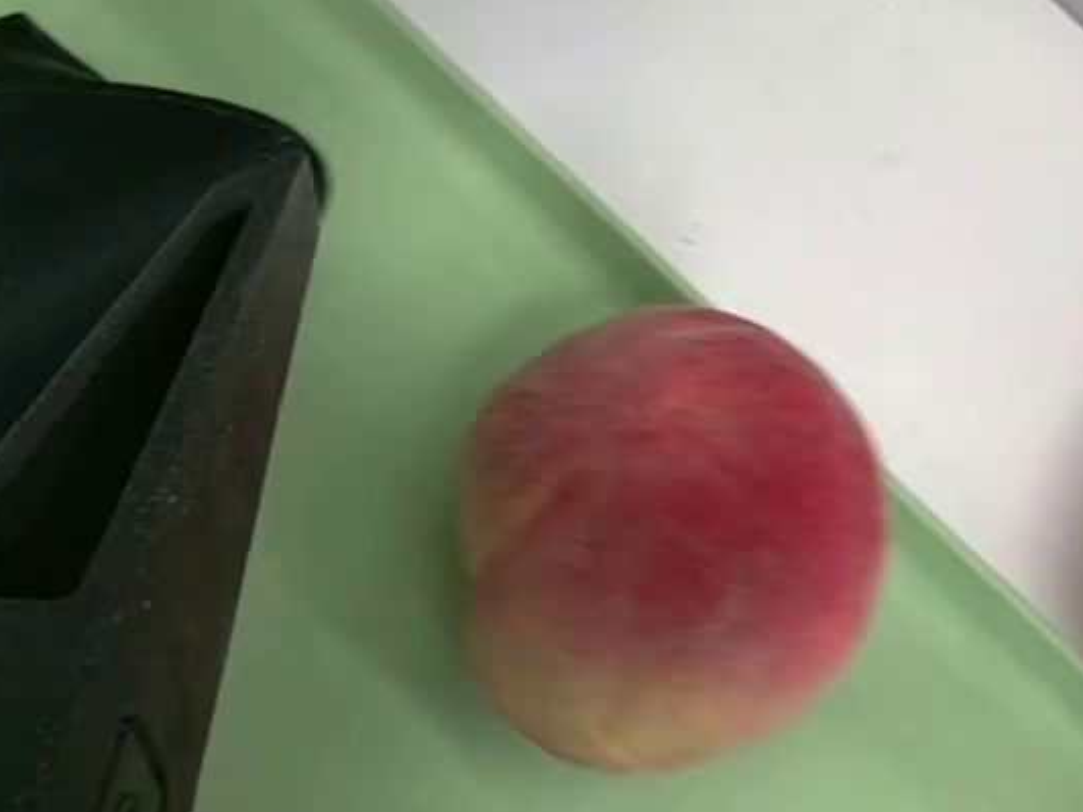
Input: What depth would a depth sensor at the camera report for the peach? Use cm. A rough figure will do.
Output: I'd estimate 19 cm.
Input: To pick up the peach, how wide is it across? Use cm. A rough figure will do.
Output: I'd put it at 6 cm.
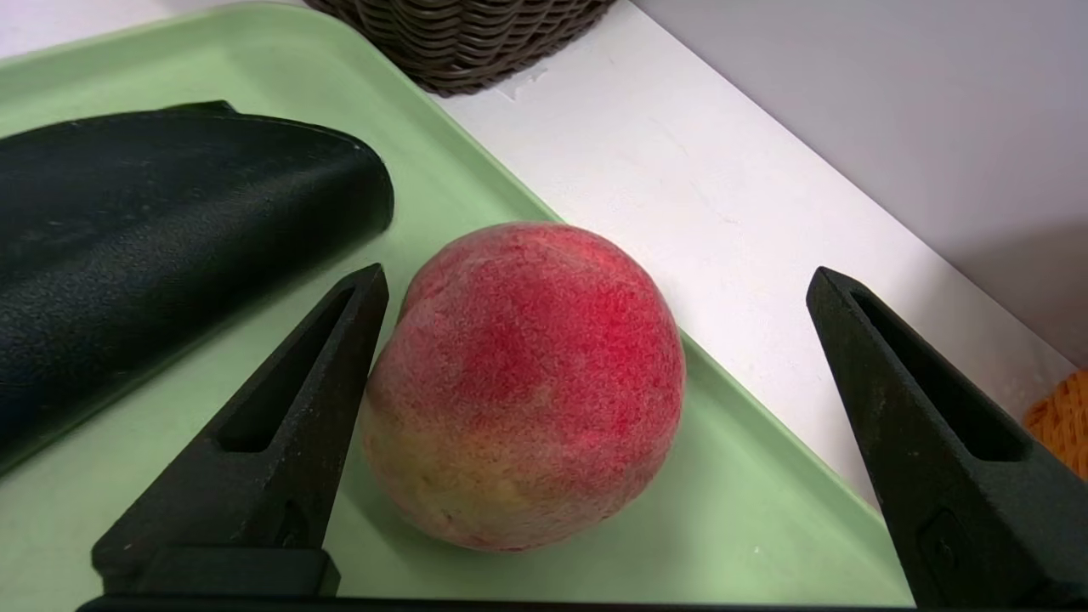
Input: What depth would a depth sensor at the camera report for the peach? Use cm. A rough figure will do.
Output: I'd estimate 10 cm.
